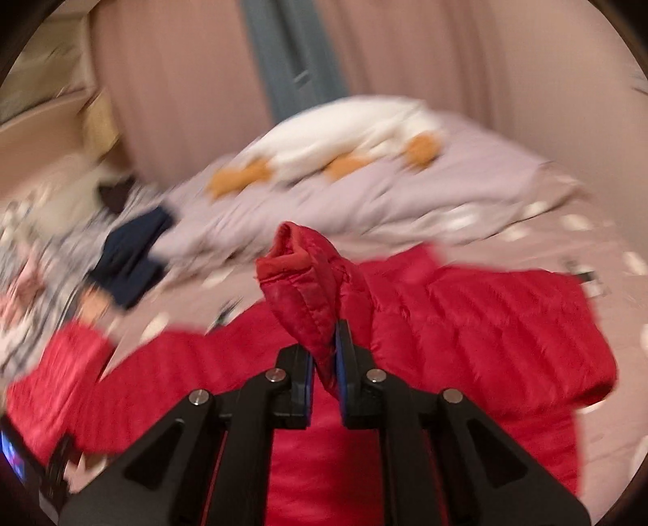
Q1. Does the camera see the point at (228, 151) from a shorter distance than the point at (239, 308)? Reply YES or NO.
A1. NO

Q2. Say how far the point at (403, 67) is from the point at (312, 144). Report lengths in mm.
A2. My estimate is 784mm.

Q3. Now find how far the point at (463, 221) is from the point at (510, 155). Report lengths in mm.
A3. Looks like 338mm.

Q4. depth from camera for the point at (276, 119)
Report lengths in mm.
A4. 1039mm or so.

